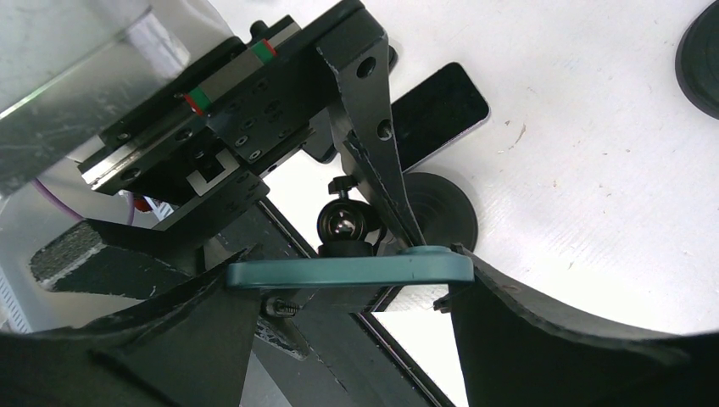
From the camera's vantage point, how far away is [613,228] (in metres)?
0.31

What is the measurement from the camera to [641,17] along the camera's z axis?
31.1cm

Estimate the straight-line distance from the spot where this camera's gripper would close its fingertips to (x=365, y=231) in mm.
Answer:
30

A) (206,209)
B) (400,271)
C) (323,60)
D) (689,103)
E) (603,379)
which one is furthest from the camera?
(689,103)

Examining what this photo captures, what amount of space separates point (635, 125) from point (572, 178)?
0.06 m

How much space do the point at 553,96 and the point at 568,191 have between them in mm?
88

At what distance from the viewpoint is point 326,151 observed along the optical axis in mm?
413

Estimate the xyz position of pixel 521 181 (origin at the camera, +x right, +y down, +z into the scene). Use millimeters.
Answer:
(149, -24, 339)

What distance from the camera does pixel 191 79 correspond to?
109 mm

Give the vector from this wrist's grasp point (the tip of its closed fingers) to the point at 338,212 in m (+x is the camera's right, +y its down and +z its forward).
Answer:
(-0.009, -0.015, 0.031)

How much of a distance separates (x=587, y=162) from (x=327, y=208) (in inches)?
10.17

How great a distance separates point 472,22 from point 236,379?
38.0 cm

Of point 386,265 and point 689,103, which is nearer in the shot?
point 386,265

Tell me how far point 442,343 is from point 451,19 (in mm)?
326

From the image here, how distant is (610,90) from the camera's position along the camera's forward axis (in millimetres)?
316

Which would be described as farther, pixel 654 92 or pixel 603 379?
pixel 654 92

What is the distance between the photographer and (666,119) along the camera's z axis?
0.983 ft

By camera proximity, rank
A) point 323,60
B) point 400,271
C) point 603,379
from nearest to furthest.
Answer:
point 603,379 → point 400,271 → point 323,60

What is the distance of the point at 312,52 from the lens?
116 mm

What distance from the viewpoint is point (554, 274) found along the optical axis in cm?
32.2

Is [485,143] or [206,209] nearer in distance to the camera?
[206,209]

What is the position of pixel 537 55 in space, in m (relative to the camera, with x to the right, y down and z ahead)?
(0.167, -0.142, 0.340)

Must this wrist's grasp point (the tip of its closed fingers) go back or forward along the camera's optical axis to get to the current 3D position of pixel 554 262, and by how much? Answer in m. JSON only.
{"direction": "forward", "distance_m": 0.174}

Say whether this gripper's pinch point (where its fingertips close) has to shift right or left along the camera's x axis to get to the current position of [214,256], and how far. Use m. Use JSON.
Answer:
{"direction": "left", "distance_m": 0.065}

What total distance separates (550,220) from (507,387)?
0.28 metres

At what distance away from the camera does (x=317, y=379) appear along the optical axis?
1.324 feet

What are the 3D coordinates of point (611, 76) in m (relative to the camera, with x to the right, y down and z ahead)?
(0.220, -0.113, 0.316)
